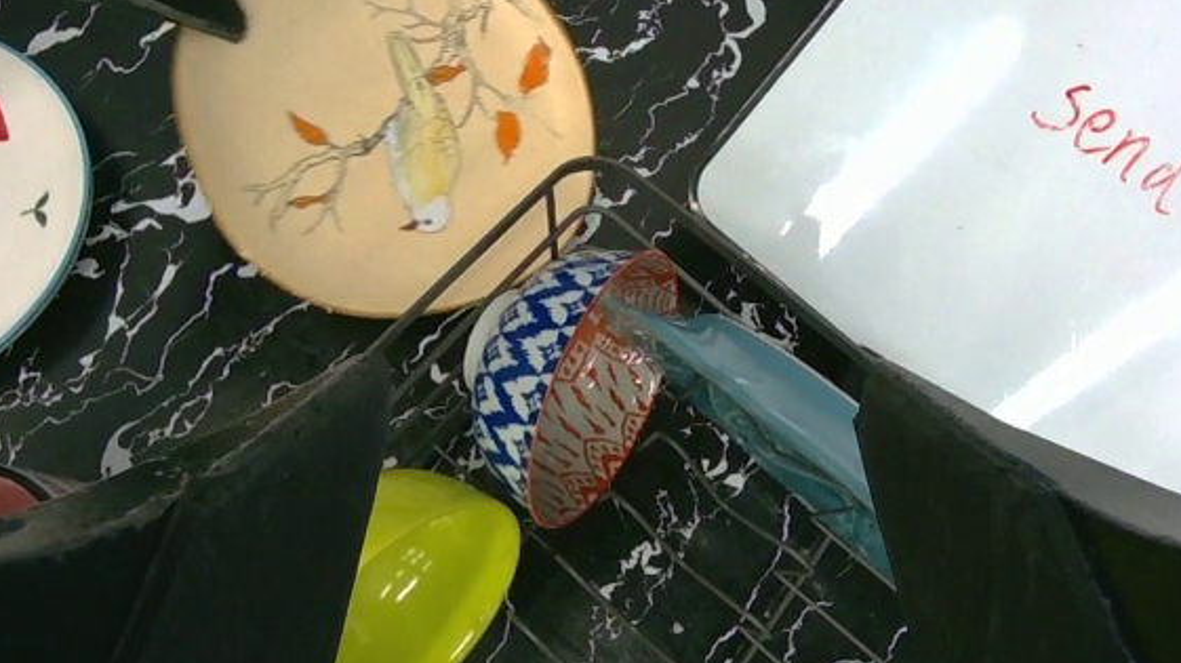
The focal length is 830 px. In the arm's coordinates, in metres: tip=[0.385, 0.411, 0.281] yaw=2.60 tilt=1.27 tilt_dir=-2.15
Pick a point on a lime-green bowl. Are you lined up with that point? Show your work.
Lime-green bowl: at (441, 541)
Where the gripper would land if lowered vertically: (565, 516)
Offset right in the image ≈ -0.049 m
Offset up in the image ≈ -0.011 m
Image right, in the arm's axes = (cos(yaw), sin(yaw)) = (cos(2.60), sin(2.60)) = (-0.857, 0.516)
Image up, in the arm's axes = (-sin(yaw), cos(yaw)) = (-0.516, -0.857)
Move = offset right × image right + offset up × image up = -0.049 × (-0.857, 0.516) + (-0.011) × (-0.516, -0.857) = (0.048, -0.016) m
Goal = tip + move = (0.385, 0.411) + (0.048, -0.016) = (0.433, 0.395) m
Length of the move = √(0.048² + (-0.016)²) = 0.051 m
Lined up (within 0.02 m)? 0.051 ≥ 0.02, so no
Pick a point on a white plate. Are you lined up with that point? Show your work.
White plate: at (15, 152)
Where the gripper would land if lowered vertically: (565, 516)
Offset right in the image ≈ -0.277 m
Offset up in the image ≈ 0.178 m
Image right, in the arm's axes = (cos(yaw), sin(yaw)) = (cos(2.60), sin(2.60)) = (-0.857, 0.516)
Image up, in the arm's axes = (-sin(yaw), cos(yaw)) = (-0.516, -0.857)
Move = offset right × image right + offset up × image up = -0.277 × (-0.857, 0.516) + 0.178 × (-0.516, -0.857) = (0.146, -0.295) m
Goal = tip + move = (0.385, 0.411) + (0.146, -0.295) = (0.531, 0.116) m
Length of the move = √(0.146² + (-0.295)²) = 0.329 m
Lined up (within 0.02 m)? 0.329 ≥ 0.02, so no
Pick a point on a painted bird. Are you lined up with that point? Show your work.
Painted bird: at (422, 135)
Where the gripper would land if lowered vertically: (565, 516)
Offset right in the image ≈ -0.074 m
Offset up in the image ≈ 0.184 m
Image right, in the arm's axes = (cos(yaw), sin(yaw)) = (cos(2.60), sin(2.60)) = (-0.857, 0.516)
Image up, in the arm's axes = (-sin(yaw), cos(yaw)) = (-0.516, -0.857)
Move = offset right × image right + offset up × image up = -0.074 × (-0.857, 0.516) + 0.184 × (-0.516, -0.857) = (-0.032, -0.196) m
Goal = tip + move = (0.385, 0.411) + (-0.032, -0.196) = (0.353, 0.215) m
Length of the move = √((-0.032)² + (-0.196)²) = 0.199 m
Lined up (within 0.02 m)? 0.199 ≥ 0.02, so no
